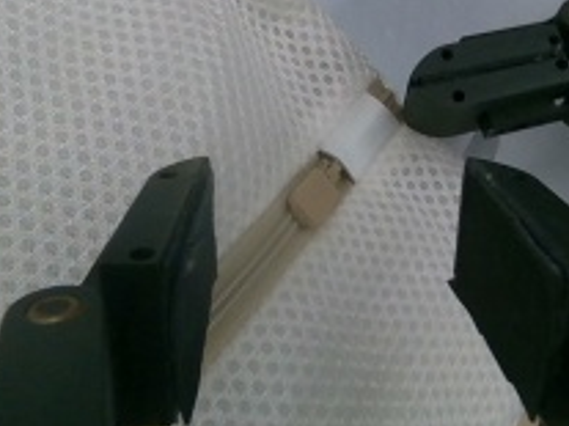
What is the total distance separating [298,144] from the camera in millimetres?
157

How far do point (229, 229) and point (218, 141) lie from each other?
25 mm

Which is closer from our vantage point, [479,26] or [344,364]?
[344,364]

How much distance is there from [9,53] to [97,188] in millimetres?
39

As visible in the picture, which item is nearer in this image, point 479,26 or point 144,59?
point 144,59

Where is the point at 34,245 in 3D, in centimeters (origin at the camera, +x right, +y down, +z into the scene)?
(-4.9, 0.6, 11.7)

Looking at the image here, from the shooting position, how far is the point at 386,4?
0.642ft

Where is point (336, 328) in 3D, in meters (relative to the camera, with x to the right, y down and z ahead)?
(0.013, 0.028, 0.150)

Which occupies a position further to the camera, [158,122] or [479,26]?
[479,26]

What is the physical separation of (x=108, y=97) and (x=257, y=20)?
0.160 feet

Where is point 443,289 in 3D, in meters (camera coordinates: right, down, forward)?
(0.044, 0.021, 0.168)

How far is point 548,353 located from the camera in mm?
74

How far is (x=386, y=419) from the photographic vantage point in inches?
6.00

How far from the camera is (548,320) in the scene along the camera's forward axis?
73 millimetres

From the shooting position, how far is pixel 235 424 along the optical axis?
0.389 feet

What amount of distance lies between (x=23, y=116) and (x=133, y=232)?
66 millimetres

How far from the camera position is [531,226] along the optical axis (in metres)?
0.08

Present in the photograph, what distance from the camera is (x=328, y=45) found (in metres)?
0.17

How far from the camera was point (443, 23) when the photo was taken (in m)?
0.21

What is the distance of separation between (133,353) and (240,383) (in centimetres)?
5.2
